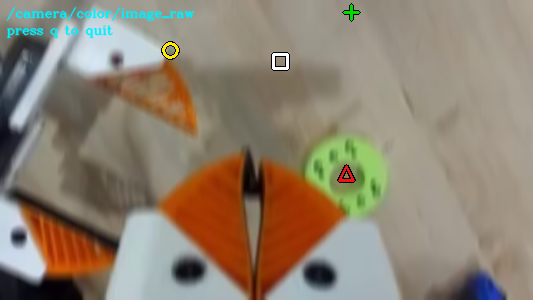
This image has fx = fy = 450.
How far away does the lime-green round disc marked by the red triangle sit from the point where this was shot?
Looks like 19.4 inches.
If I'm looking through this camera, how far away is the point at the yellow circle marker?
Roughly 17.8 inches from the viewpoint.
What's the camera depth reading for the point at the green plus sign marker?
Estimated at 18.5 inches.
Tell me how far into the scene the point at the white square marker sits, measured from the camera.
The depth is 18.5 inches.
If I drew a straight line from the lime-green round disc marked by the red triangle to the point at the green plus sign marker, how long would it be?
My estimate is 6.6 inches.
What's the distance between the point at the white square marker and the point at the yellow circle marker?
I'd say 4.5 inches.
